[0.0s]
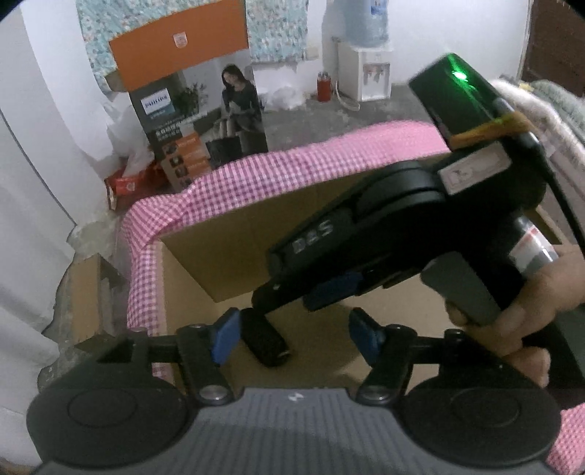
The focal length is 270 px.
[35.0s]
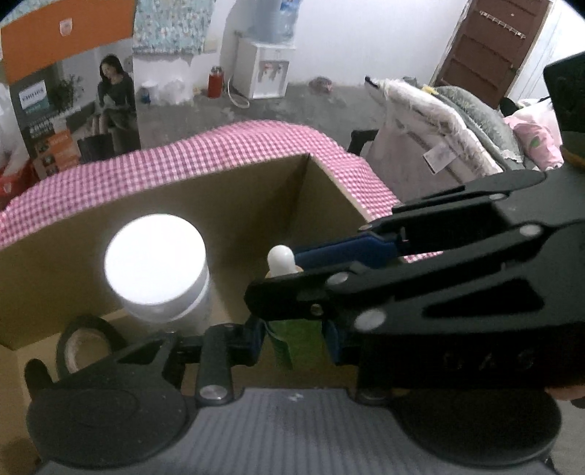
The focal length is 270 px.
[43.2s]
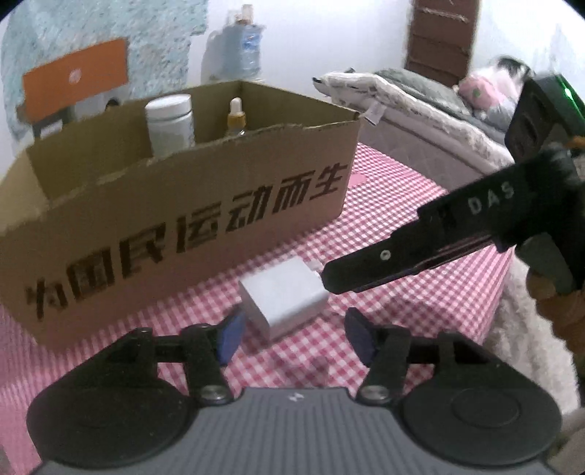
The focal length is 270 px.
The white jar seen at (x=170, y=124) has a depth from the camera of 24.3 cm.
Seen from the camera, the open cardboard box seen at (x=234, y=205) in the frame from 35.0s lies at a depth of 17.7 cm.
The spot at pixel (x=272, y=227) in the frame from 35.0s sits 21.9 cm from the camera.
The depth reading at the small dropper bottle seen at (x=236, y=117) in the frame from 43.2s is 27.1 cm.
